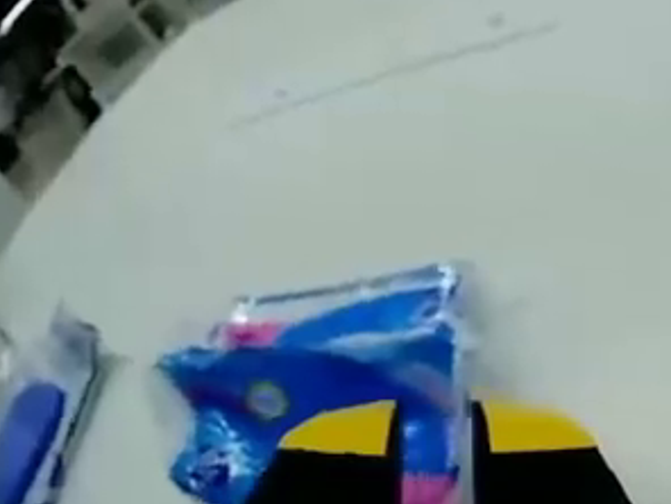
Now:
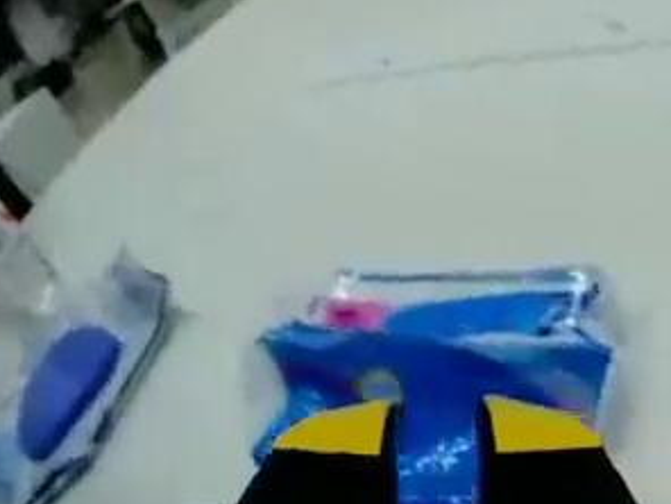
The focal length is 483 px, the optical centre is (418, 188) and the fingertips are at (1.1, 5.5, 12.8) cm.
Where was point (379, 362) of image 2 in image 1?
[264, 375]
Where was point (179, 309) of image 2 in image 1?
[112, 355]
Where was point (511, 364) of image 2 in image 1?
[377, 363]
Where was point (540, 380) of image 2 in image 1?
[403, 376]
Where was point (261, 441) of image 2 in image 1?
[179, 463]
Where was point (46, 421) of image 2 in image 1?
[12, 475]
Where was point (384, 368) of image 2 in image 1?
[268, 381]
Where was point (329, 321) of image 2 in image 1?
[228, 344]
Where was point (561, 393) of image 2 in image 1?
[425, 386]
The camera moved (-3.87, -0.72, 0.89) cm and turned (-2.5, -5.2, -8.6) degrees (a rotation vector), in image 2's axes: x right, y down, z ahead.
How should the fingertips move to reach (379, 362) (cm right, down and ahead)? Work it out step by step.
Same point in image 1: (264, 375)
Lens distortion: too large to triangulate
Estimated depth ~ 16.0 cm
Right of the camera ~ -1.4 cm
Down from the camera ~ 6.0 cm
Offset = (right, down, depth) - fingertips = (-1.4, 6.0, 16.0) - (1.1, 5.5, 12.8) = (-2.5, 0.5, 3.2) cm
Between the fingers? no
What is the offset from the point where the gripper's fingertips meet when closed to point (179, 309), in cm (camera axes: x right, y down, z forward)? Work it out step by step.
Same point in image 1: (112, 355)
Lens distortion: too large to triangulate
Estimated depth ~ 26.0 cm
Right of the camera ~ -14.5 cm
Down from the camera ~ 7.4 cm
Offset = (right, down, depth) - fingertips = (-14.5, 7.4, 26.0) - (1.1, 5.5, 12.8) = (-15.6, 1.9, 13.2) cm
Between the fingers? no
